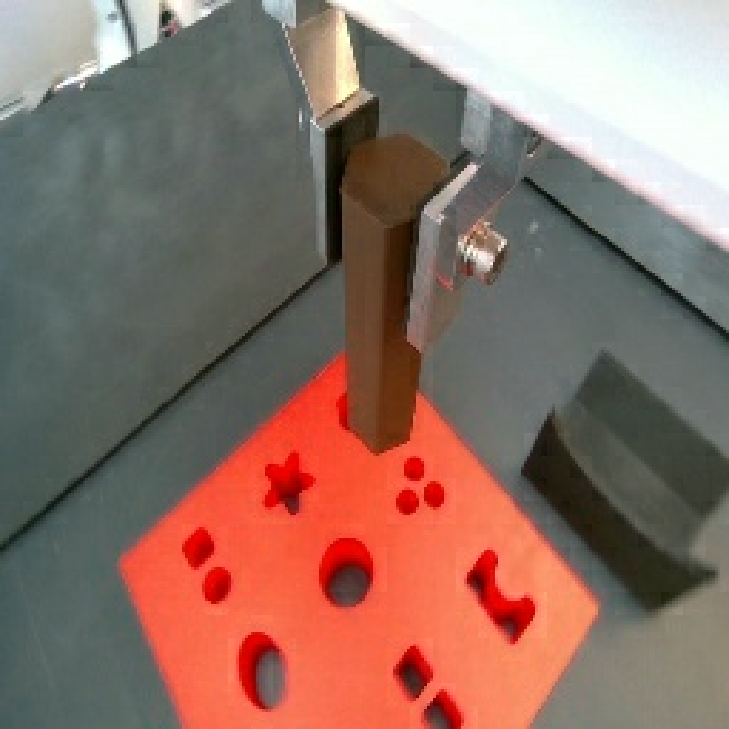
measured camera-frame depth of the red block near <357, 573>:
34.0 cm.
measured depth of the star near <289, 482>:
34.5 cm.
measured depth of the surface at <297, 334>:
44.6 cm.
